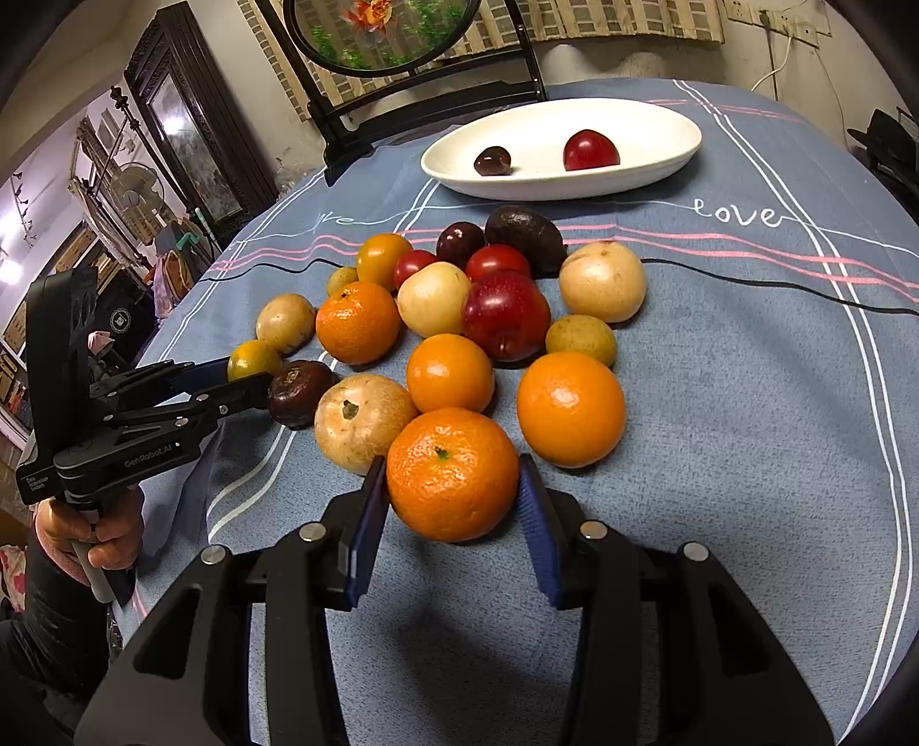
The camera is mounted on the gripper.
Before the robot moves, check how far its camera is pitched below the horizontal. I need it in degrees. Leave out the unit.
49

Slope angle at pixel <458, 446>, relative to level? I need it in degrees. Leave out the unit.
17

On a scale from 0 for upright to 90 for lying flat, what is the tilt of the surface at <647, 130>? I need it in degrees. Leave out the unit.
65

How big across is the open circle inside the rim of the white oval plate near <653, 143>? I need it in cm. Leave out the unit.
24.2

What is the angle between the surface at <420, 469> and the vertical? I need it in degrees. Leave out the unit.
82

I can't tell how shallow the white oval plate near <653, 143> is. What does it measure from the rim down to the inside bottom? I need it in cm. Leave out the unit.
3.1

